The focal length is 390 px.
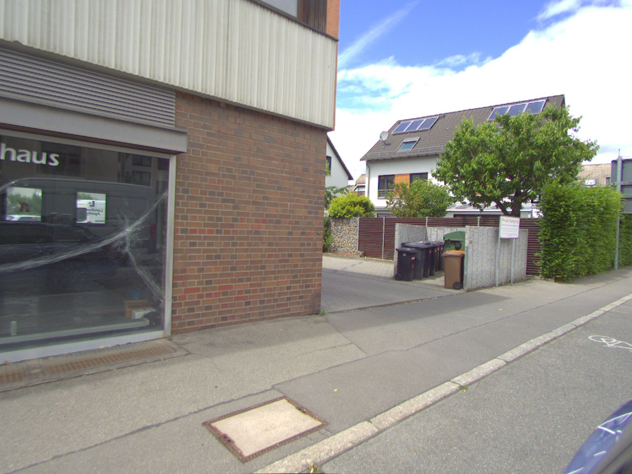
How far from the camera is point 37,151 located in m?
3.94

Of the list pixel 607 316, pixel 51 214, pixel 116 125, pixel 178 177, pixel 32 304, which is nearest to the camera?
pixel 116 125

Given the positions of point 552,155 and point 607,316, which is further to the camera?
point 552,155

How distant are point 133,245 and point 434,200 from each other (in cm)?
1960

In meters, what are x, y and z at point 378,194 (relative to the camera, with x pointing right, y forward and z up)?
(4.79, 30.54, 3.13)

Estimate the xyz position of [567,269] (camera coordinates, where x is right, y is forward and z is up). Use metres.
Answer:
(7.66, 12.43, -0.96)

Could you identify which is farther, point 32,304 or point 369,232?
point 369,232

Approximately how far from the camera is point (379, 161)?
30500 millimetres

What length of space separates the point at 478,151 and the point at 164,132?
48.0 ft

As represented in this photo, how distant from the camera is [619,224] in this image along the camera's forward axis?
650 inches

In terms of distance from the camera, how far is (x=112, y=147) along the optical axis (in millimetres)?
4344

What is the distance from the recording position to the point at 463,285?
33.4 feet

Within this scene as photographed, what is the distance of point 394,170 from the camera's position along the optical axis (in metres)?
29.8

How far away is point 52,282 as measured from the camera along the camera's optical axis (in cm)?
799

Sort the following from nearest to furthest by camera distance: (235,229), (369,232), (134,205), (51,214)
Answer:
(134,205)
(235,229)
(51,214)
(369,232)

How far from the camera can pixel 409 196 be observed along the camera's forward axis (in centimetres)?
1852

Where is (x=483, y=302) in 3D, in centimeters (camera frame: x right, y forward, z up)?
(350, 844, -133)

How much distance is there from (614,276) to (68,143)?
16840mm

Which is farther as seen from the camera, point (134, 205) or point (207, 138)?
point (207, 138)

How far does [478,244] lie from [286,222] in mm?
6534

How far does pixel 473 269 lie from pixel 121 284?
862cm

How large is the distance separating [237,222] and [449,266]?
22.0 feet

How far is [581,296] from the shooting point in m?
9.82
